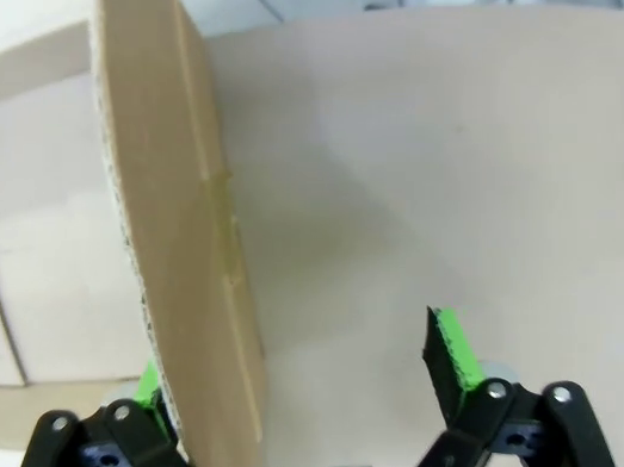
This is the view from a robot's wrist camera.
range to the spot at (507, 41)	11.7 inches
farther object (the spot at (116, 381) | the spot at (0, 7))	The spot at (116, 381)
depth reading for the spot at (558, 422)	3.2 inches
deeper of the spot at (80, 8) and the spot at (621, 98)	The spot at (621, 98)
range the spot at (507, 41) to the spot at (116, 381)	16.8 inches
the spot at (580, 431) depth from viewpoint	3.0 inches
